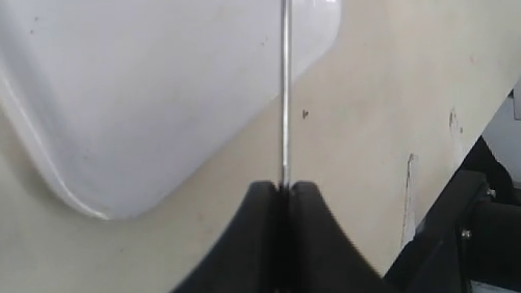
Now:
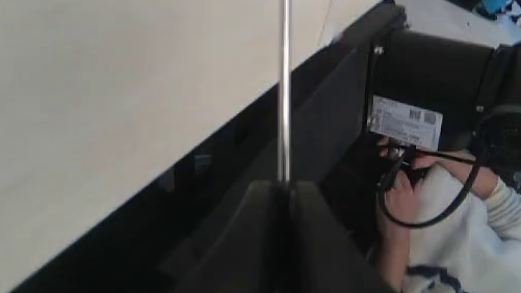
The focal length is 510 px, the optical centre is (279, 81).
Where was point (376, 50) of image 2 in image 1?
[464, 234]
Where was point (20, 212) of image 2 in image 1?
out of view
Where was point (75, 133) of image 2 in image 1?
out of view
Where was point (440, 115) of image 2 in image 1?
out of view
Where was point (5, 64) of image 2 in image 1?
out of view
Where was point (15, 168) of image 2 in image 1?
out of view
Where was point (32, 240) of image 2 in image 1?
out of view
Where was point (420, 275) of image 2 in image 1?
out of view
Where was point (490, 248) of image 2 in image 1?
out of view
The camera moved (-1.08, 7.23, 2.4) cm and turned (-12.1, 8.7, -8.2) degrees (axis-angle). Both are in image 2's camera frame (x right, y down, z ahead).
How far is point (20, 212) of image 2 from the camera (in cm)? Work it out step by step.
Same point in image 1: out of view, so can't triangulate
Depth by eye ≈ 18.4 cm
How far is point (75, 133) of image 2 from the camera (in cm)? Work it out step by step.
Same point in image 1: out of view, so can't triangulate
Depth by eye ≈ 19.8 cm
